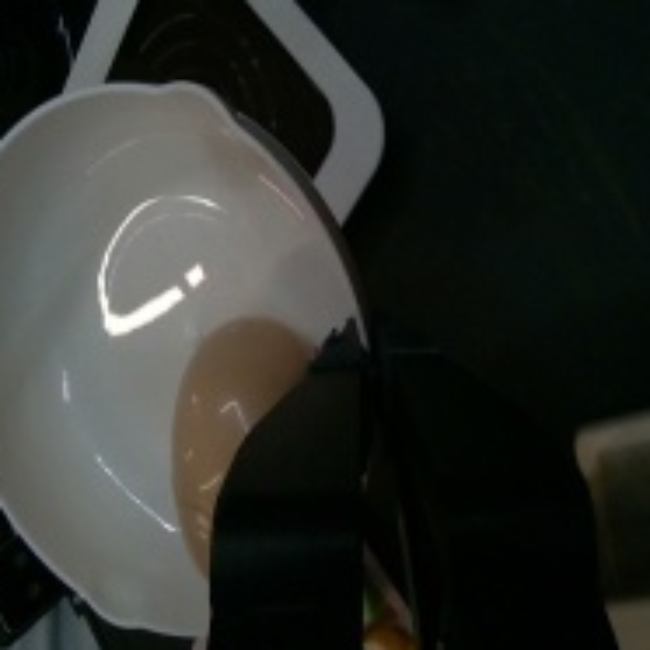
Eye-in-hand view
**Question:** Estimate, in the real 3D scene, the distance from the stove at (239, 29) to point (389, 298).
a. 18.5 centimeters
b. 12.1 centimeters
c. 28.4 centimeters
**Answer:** b.

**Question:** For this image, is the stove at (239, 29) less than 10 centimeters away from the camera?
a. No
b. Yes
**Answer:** a.

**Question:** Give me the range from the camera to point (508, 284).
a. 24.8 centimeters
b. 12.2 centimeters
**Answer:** a.

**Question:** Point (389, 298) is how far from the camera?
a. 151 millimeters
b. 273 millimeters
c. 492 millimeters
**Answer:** b.

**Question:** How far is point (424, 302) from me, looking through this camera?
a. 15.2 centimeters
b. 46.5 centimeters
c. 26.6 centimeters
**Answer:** c.

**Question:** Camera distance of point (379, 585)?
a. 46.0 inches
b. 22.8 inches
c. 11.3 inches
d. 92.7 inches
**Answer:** c.

